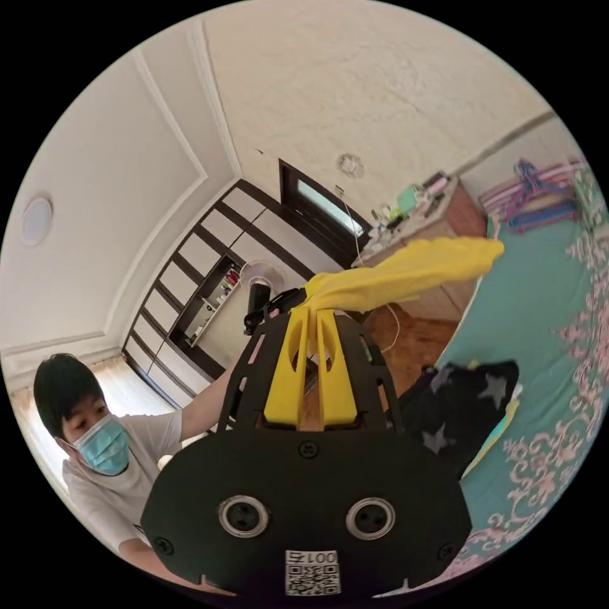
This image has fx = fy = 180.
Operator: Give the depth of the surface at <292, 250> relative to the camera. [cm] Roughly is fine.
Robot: 279 cm.
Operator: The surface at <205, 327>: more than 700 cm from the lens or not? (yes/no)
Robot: No.
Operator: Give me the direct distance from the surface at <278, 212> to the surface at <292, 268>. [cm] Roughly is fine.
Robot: 102 cm.
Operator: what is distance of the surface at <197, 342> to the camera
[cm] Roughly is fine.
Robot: 309 cm.
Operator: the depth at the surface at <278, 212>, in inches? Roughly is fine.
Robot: 107 in.
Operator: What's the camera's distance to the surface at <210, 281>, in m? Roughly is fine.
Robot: 2.84 m.
